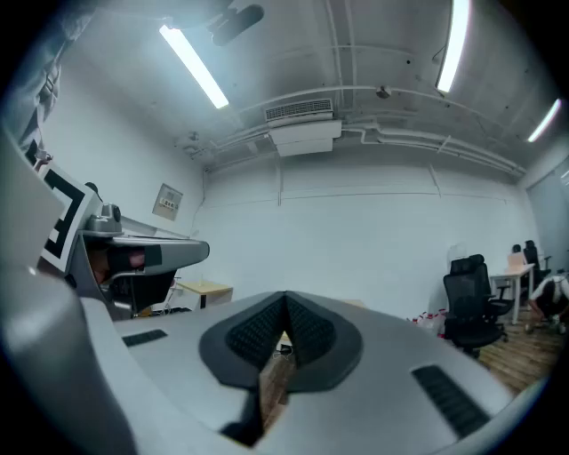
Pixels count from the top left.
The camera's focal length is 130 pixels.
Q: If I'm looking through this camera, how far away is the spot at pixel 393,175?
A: The spot at pixel 393,175 is at a depth of 153 cm.
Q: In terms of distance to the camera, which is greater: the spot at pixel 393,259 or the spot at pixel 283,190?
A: Of the spot at pixel 393,259 and the spot at pixel 283,190, the more remote from the camera is the spot at pixel 283,190.
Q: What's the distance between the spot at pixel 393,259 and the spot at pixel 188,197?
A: The direct distance between the spot at pixel 393,259 and the spot at pixel 188,197 works out to 309 cm.
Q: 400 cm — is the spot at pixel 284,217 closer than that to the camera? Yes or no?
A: Yes.
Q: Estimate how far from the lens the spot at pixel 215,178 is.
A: The distance between the lens and the spot at pixel 215,178 is 244 cm.
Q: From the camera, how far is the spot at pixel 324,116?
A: The spot at pixel 324,116 has a depth from the camera of 127 cm.
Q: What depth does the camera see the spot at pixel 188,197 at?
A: The distance from the camera to the spot at pixel 188,197 is 200 cm.
